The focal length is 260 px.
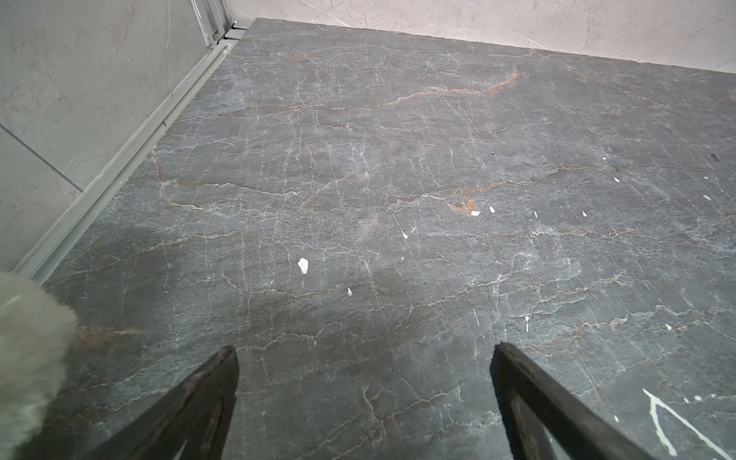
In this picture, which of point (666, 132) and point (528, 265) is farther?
point (666, 132)

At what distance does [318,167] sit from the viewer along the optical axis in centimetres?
21.2

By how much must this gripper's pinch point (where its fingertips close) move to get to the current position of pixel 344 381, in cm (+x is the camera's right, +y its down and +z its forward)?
(-1.1, 2.9, 3.9)

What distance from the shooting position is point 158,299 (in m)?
0.151

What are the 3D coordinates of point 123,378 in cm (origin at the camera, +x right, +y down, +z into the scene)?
(-12.3, 7.6, 13.0)

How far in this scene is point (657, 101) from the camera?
0.953ft

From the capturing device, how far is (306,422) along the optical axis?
12.4 centimetres

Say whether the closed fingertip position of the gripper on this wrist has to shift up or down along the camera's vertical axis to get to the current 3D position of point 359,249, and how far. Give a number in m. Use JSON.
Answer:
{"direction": "up", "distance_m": 0.031}

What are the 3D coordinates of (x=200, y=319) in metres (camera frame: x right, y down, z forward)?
(-0.095, 0.054, 0.147)

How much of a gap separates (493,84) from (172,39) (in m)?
0.392

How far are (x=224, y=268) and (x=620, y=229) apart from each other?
0.930 ft

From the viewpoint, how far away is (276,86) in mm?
270

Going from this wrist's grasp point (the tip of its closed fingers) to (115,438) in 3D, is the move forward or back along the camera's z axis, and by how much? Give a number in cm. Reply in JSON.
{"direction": "back", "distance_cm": 3.9}

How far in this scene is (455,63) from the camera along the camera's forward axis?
0.312 m

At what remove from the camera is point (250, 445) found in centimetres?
11.9

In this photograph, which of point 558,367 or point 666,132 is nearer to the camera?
point 558,367

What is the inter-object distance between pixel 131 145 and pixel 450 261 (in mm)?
347

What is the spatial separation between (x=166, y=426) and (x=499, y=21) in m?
0.468

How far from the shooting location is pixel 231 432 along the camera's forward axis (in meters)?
0.121

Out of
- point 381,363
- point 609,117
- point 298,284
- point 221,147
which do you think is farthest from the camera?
point 609,117

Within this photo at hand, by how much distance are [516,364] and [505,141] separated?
0.213m

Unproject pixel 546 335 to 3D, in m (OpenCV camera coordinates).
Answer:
(0.104, 0.064, 0.150)

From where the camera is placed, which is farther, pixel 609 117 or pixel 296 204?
pixel 609 117

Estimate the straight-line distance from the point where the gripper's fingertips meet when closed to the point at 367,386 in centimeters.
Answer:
4.9

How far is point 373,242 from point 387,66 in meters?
0.219

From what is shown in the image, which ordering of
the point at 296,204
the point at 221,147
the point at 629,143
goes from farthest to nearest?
the point at 629,143 > the point at 221,147 > the point at 296,204

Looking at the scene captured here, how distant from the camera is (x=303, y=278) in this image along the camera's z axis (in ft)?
0.532
